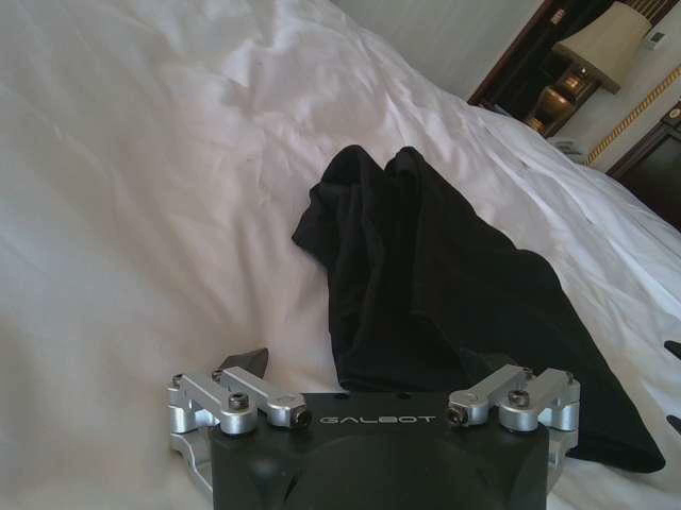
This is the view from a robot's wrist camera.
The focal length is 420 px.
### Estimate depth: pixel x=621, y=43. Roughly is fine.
Pixel x=621, y=43 sits 2.1 m from the camera.

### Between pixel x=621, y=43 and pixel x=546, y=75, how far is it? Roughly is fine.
distance from pixel x=546, y=75 to pixel x=621, y=43 is roughly 1.4 m

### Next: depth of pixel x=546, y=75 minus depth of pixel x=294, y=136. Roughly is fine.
Behind pixel x=294, y=136, at a greater camera distance, sits pixel x=546, y=75, by 3.0 m.

